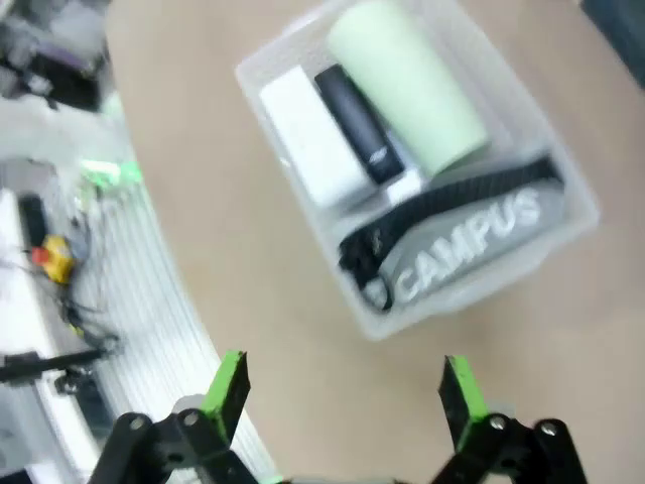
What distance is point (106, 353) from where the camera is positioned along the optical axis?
2.192 feet

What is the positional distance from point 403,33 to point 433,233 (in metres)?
0.17

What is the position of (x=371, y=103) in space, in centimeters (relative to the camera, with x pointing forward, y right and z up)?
(30.0, 4.2, 12.9)

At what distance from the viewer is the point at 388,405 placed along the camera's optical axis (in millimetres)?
347

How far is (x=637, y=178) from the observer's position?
0.859 ft

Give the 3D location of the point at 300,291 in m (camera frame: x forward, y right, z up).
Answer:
(0.382, -0.024, -0.043)

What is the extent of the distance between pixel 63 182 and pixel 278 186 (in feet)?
1.69

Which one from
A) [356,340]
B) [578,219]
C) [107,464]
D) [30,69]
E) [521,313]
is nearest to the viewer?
[107,464]

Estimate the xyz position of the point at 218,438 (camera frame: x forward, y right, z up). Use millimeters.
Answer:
(91, -30, -53)

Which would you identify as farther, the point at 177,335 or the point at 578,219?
the point at 177,335

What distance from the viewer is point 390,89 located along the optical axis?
0.890ft

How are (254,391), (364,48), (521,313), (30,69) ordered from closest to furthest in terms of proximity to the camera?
(364,48)
(521,313)
(254,391)
(30,69)

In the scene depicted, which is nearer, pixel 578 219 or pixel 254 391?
pixel 578 219

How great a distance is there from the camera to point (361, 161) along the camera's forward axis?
0.982ft

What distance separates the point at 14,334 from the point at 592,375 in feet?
3.72

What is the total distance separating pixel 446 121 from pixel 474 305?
0.17 m

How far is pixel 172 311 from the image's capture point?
624 millimetres

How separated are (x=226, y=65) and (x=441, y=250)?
350mm

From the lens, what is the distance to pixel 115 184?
63.1 centimetres

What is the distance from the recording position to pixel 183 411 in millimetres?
102

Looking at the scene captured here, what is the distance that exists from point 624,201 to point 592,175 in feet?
0.14

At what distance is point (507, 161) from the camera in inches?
9.19

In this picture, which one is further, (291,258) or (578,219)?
(291,258)
